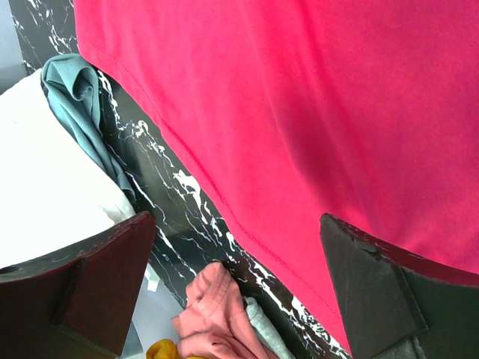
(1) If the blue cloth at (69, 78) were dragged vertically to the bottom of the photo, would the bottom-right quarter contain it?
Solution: No.
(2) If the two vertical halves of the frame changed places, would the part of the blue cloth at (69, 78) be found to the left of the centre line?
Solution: No.
